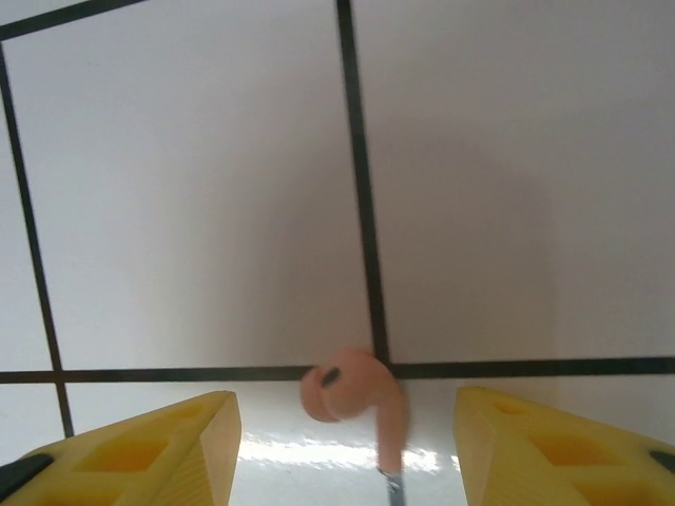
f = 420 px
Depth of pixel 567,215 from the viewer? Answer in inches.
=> ~3.4 in.
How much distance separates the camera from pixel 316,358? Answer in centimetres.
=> ~10.5 cm.
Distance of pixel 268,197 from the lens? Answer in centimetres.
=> ~10.3 cm.
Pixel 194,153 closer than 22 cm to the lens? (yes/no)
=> Yes.
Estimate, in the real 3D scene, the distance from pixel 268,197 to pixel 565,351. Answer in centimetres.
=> ~7.7 cm.
